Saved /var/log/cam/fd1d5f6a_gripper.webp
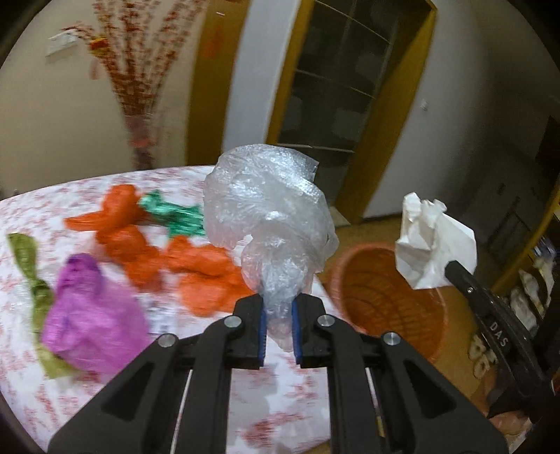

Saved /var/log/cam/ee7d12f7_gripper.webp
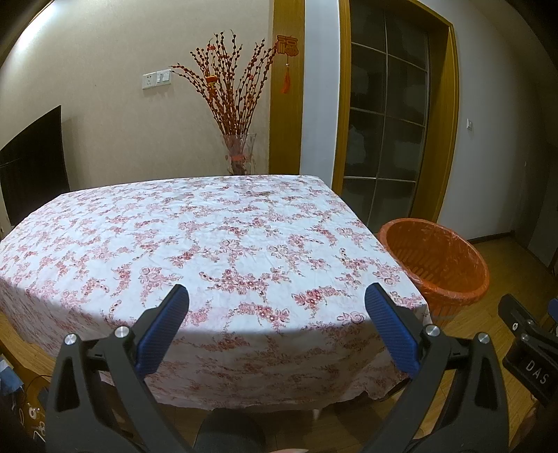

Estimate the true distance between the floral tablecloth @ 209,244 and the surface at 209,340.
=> 173 mm
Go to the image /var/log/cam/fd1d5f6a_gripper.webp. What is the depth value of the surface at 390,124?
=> 1301 mm
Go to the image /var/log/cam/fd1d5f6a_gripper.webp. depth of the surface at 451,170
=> 2190 mm
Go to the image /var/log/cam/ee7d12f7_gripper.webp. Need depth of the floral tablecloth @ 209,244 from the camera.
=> 340 mm
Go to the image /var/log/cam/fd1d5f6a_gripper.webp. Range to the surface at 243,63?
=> 667 mm
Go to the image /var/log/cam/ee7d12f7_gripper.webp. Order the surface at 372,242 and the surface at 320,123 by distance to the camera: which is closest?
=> the surface at 372,242
